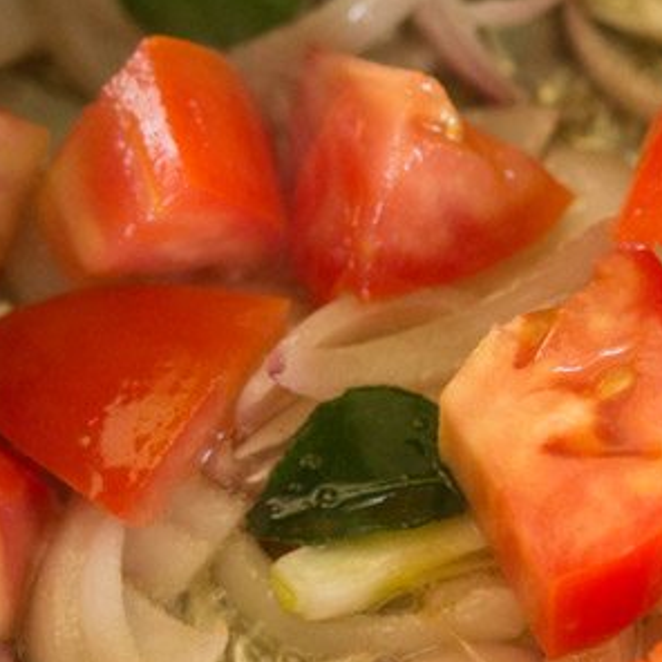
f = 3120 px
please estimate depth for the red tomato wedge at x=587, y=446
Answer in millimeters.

323 mm

